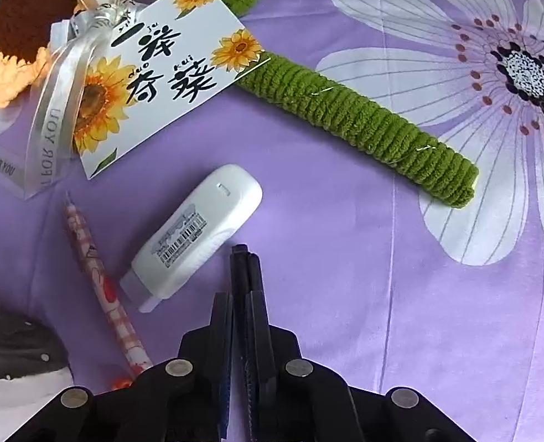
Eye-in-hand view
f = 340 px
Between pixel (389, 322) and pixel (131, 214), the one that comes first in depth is pixel (389, 322).
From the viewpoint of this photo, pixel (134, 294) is 0.147 m away.
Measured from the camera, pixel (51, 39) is 0.161 m away.
